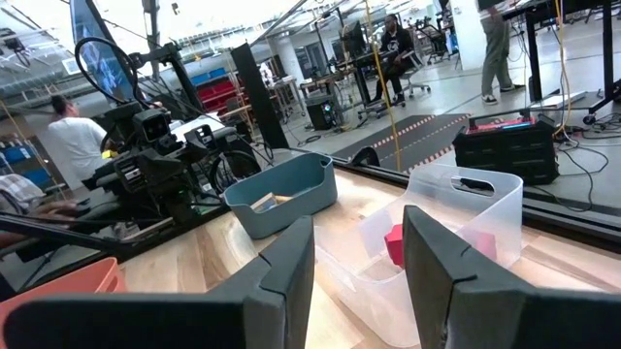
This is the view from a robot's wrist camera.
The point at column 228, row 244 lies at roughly 0.56 m from the camera.
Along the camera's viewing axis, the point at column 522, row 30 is 3.14 m out.
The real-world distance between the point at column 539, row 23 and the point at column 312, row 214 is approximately 3.07 m.
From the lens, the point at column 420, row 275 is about 0.09 m away.
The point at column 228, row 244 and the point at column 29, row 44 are 4.61 m apart.
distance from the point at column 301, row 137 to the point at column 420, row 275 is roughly 4.80 m
